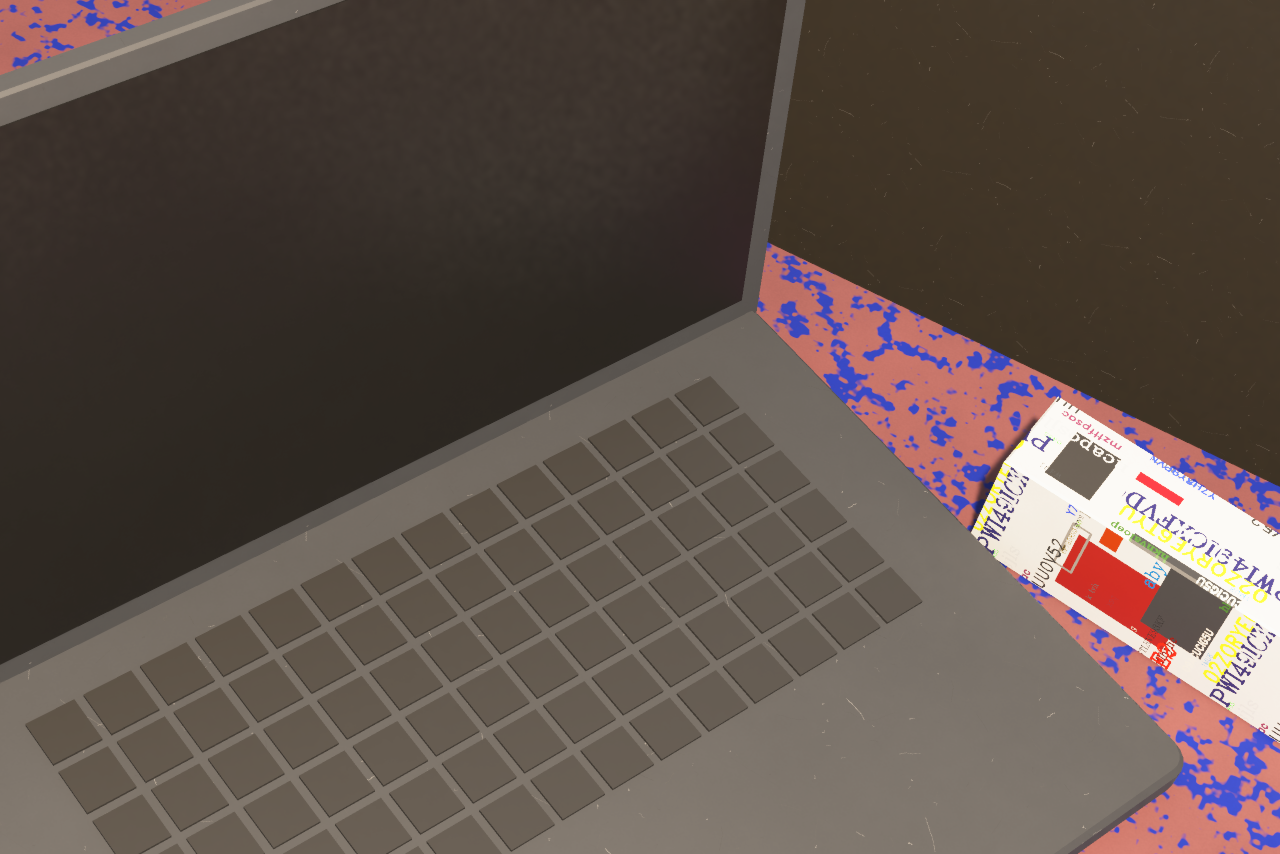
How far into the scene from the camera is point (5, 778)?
26.65 inches

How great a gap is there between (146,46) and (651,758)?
26.7cm

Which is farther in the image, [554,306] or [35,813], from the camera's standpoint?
[554,306]

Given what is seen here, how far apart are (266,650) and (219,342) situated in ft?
0.34

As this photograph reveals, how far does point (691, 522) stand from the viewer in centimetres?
77.7

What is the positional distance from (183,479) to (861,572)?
0.22 meters

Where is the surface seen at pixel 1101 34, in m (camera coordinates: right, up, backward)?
(0.210, 0.179, -1.076)

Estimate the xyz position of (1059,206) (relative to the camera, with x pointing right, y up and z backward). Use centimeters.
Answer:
(20.5, 10.8, -115.3)

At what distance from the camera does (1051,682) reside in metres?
0.76

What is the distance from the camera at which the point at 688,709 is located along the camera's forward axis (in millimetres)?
731

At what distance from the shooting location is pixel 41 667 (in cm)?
70.2

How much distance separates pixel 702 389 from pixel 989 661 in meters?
0.14

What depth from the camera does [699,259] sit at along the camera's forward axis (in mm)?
801

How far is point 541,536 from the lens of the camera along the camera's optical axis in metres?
0.76

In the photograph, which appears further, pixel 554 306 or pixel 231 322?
pixel 554 306

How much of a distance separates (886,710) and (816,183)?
1.698 feet

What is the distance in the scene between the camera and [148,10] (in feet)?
2.97

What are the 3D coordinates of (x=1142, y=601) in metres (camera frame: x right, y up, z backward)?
(0.165, -0.057, -0.774)

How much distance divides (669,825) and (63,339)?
22.8cm

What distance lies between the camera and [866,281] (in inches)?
49.00
